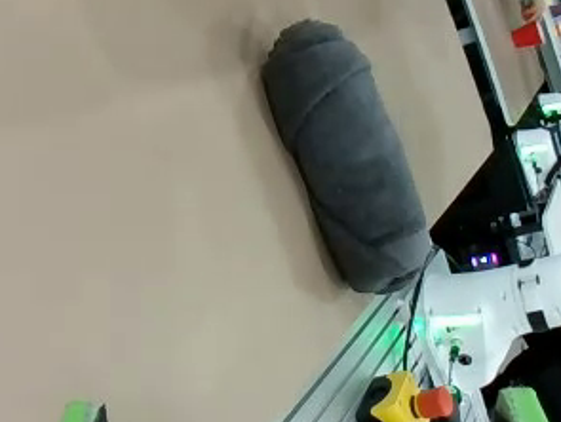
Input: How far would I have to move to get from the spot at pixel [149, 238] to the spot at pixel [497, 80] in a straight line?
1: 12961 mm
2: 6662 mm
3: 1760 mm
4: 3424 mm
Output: 3: 1760 mm
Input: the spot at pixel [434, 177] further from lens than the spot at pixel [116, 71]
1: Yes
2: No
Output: 1: Yes
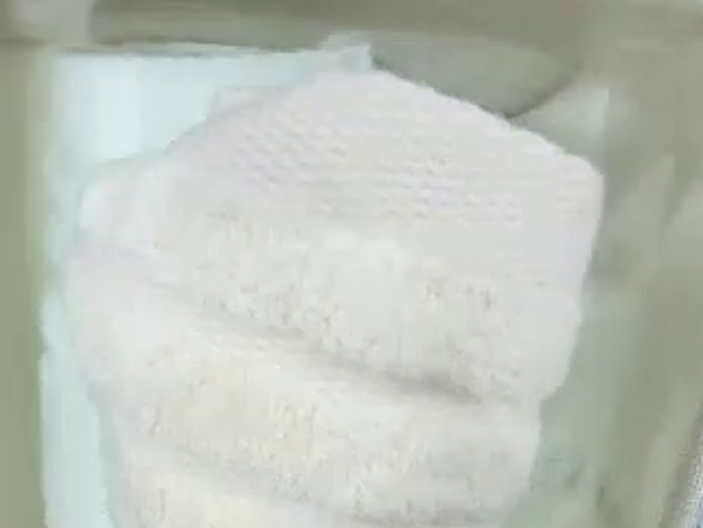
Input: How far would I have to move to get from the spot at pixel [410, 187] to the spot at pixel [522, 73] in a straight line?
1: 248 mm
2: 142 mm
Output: 2: 142 mm
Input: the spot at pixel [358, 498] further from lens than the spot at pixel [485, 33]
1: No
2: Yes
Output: 1: No
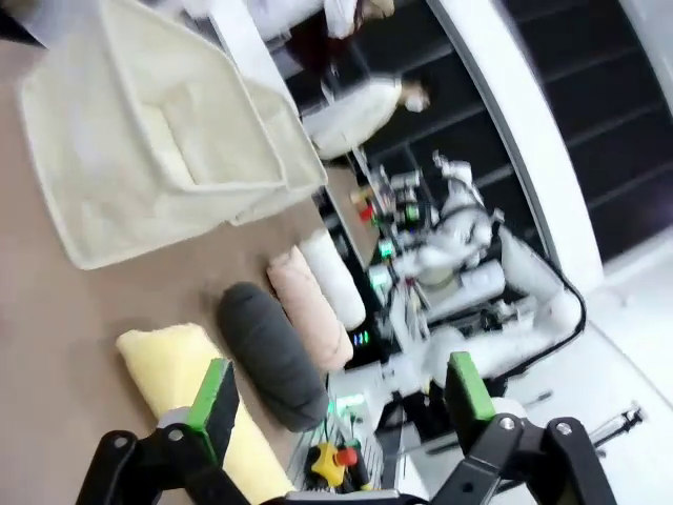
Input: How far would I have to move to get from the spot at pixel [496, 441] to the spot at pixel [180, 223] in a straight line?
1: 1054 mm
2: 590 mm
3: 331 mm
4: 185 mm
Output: 3: 331 mm
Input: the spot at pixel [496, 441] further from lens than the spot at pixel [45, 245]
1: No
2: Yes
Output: 1: No
